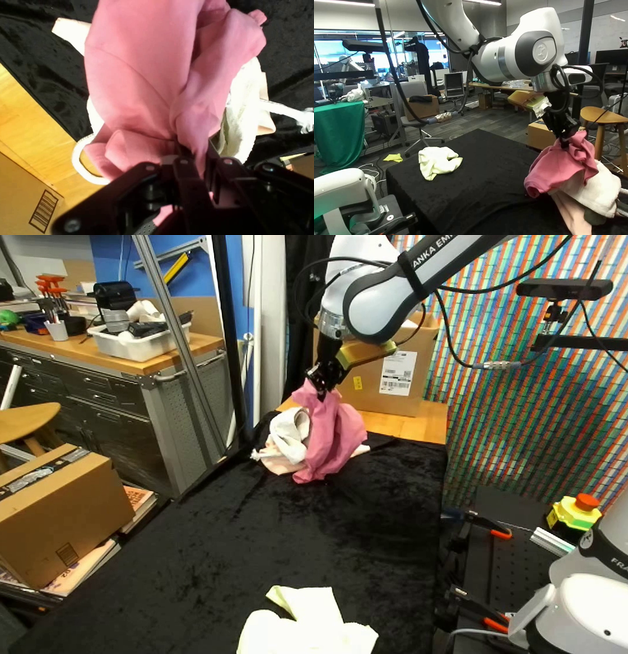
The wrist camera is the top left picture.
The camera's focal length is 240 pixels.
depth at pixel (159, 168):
12.3 centimetres
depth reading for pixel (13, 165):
45.0 centimetres
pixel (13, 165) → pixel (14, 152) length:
2.6 centimetres
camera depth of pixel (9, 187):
42.3 centimetres
